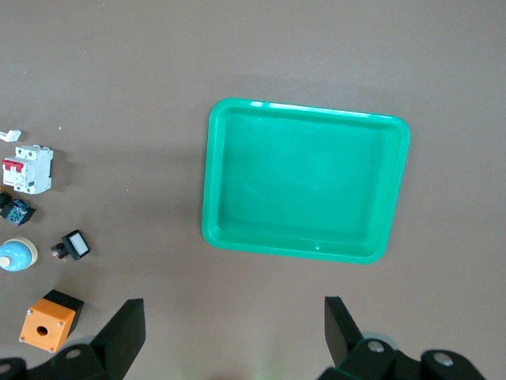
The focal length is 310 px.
Determine the axial distance between the fingertips and the green tray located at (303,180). -> approximately 390mm
Q: in the tool frame, how should the end effector translate to align with the green tray? -> right by 101mm; up by 35mm
